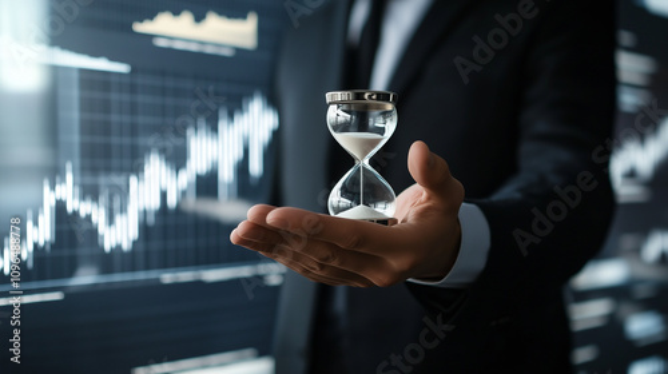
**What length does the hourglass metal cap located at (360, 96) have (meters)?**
About 0.056 m

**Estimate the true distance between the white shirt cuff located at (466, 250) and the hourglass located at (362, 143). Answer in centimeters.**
About 12.4 cm

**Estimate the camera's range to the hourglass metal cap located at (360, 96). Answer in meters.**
About 0.724 m

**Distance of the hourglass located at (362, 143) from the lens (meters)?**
About 0.738 m

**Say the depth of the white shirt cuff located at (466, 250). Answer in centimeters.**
About 75.4 cm

